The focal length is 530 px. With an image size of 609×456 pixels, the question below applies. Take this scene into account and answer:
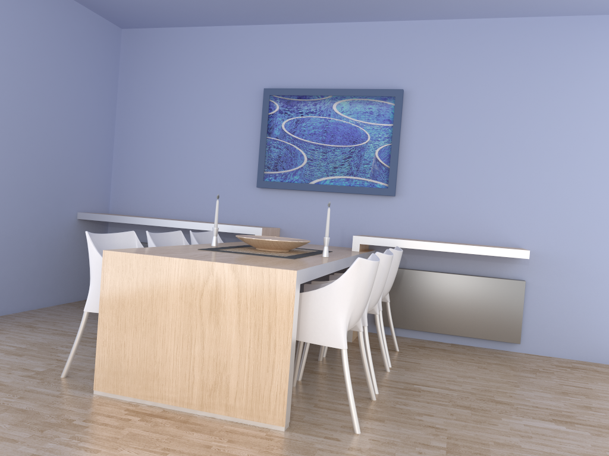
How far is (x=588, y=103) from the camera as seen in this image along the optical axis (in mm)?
4111

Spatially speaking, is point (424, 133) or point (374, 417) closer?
point (374, 417)

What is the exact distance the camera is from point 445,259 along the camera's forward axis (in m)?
4.41

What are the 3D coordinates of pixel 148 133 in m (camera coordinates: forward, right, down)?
(5.19, -1.54, -0.93)

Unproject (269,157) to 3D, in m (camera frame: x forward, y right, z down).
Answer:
(4.77, -0.32, -0.64)

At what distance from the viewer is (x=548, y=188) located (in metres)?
4.19

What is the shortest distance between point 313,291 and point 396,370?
1304 mm

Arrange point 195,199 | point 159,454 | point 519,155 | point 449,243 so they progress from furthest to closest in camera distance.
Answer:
1. point 195,199
2. point 519,155
3. point 449,243
4. point 159,454

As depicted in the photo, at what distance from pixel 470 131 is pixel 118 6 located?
3257 millimetres

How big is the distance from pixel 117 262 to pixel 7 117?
2.25 meters

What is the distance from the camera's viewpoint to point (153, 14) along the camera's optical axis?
4.81 metres

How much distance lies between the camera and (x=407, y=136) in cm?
449

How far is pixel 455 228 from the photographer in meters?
4.38

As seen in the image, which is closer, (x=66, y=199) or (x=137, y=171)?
(x=66, y=199)

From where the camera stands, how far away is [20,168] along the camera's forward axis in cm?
420

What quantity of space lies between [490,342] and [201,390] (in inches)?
108

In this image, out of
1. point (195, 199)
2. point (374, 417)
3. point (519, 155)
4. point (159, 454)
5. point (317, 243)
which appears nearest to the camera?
point (159, 454)

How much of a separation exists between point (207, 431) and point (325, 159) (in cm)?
284

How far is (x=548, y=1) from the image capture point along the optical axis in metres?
3.92

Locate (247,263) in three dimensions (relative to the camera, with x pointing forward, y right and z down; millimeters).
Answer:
(2457, -267, 168)

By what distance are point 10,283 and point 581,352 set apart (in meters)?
4.54

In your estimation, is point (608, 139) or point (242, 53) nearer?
point (608, 139)

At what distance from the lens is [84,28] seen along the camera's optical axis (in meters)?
4.77
